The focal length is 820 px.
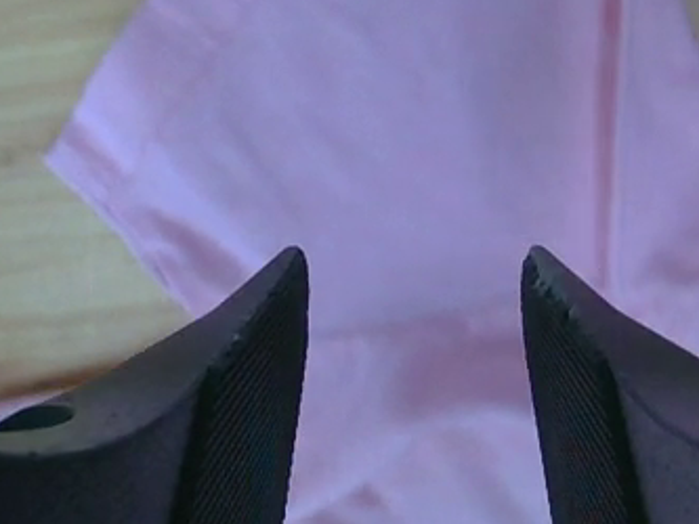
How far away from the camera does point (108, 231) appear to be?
245 millimetres

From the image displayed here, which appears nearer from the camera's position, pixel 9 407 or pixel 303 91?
pixel 303 91

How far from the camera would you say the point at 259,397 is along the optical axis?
0.111 meters

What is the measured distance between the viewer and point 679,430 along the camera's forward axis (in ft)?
0.232

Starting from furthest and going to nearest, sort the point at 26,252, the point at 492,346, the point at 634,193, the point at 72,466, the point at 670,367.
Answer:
1. the point at 26,252
2. the point at 492,346
3. the point at 634,193
4. the point at 670,367
5. the point at 72,466

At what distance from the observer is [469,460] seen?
0.249m

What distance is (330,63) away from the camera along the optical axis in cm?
21.1

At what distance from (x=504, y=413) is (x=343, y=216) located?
0.075 m

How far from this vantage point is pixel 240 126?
8.79 inches

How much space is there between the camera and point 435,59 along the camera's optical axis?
0.672 feet

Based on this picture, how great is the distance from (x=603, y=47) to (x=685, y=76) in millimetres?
22

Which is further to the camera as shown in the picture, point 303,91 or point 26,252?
point 26,252

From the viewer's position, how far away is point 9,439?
0.234ft

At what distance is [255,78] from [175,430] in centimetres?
15.4

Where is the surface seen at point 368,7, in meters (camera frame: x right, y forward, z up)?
(0.005, 0.203, 0.065)

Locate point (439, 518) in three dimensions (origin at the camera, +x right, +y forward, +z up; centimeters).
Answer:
(2.8, 25.9, -7.8)

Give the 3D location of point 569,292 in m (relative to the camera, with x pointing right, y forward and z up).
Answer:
(0.033, 0.119, -0.004)

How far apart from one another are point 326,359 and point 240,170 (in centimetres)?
6.1

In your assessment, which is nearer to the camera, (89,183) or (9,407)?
(89,183)

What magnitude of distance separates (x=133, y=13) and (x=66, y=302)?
0.092 metres

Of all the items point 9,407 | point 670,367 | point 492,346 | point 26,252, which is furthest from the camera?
point 9,407

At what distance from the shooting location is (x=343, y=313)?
0.783 feet

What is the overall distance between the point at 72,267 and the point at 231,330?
0.159 meters
